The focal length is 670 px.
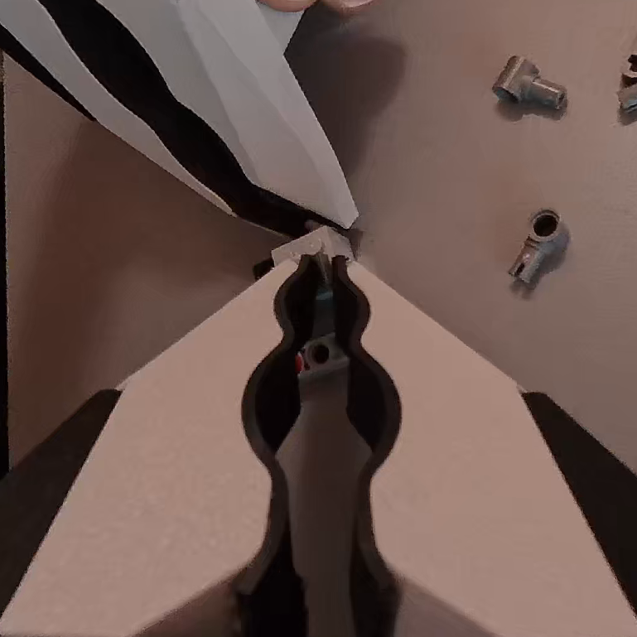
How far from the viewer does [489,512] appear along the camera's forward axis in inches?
3.00

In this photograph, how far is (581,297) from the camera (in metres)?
0.140

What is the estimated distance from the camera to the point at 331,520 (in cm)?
15.7

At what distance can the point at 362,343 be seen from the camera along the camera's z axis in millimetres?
104

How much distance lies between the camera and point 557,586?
68 mm
